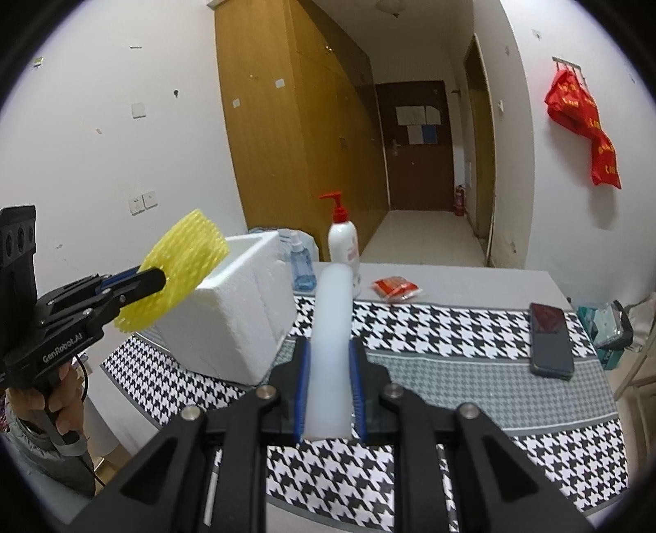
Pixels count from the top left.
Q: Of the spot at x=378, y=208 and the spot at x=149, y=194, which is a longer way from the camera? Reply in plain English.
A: The spot at x=378, y=208 is further away.
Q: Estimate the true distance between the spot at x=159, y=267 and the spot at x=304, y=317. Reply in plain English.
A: Just about 31.6 cm.
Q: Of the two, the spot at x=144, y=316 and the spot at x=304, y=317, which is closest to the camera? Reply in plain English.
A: It looks like the spot at x=144, y=316 is nearer.
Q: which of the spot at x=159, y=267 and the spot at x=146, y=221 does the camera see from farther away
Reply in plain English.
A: The spot at x=146, y=221, by depth.
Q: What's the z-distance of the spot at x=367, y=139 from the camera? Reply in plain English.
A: About 259.4 cm from the camera.
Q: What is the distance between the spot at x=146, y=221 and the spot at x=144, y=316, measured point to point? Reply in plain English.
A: approx 125.3 cm
